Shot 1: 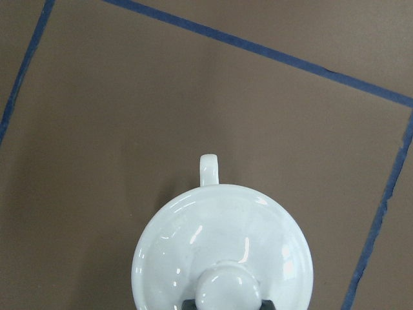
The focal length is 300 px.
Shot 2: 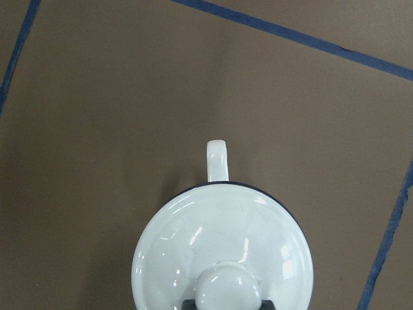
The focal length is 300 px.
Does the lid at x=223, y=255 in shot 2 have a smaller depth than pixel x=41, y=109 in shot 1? Yes
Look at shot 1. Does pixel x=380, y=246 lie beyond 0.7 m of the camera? No
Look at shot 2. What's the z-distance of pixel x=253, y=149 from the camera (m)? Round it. 0.29 m
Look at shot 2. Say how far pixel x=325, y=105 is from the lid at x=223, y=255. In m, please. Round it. 0.18 m
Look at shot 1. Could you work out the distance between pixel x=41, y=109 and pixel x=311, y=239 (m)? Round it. 0.31 m
